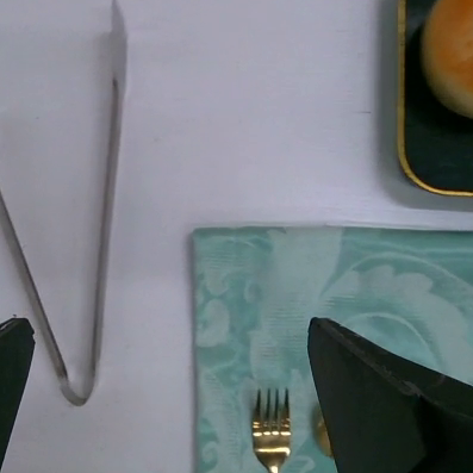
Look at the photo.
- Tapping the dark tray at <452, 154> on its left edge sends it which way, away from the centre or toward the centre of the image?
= away from the centre
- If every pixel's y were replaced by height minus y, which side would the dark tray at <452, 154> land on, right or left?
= right
